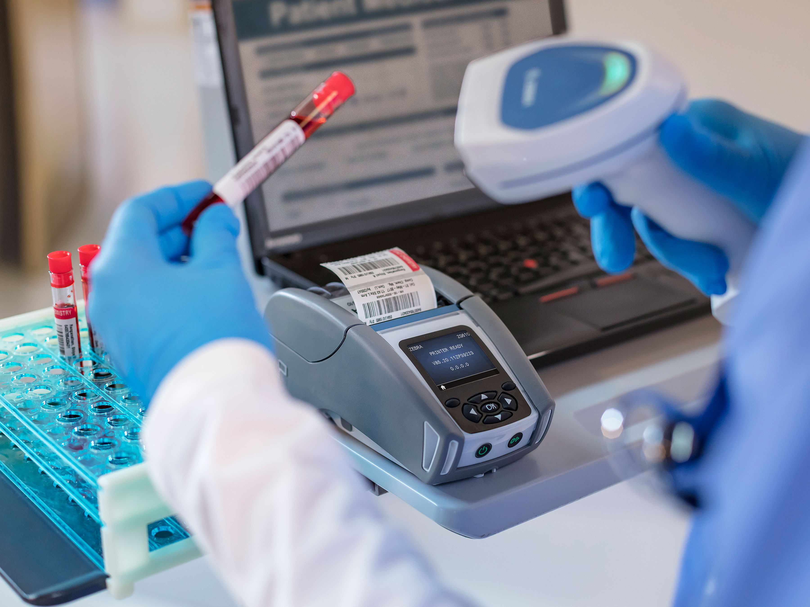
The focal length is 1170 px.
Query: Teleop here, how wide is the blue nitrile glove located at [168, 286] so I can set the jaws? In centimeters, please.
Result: ~8.5 centimeters.
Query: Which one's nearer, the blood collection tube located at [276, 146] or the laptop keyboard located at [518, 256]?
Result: The blood collection tube.
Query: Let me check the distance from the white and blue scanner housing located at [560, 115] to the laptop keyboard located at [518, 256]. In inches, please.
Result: ~11.2 inches.
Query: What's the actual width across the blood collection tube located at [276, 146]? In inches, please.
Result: ~0.5 inches.
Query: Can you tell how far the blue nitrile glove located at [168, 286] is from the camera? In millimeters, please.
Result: ~439 millimeters.
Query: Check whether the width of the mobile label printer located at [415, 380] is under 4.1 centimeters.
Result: No.
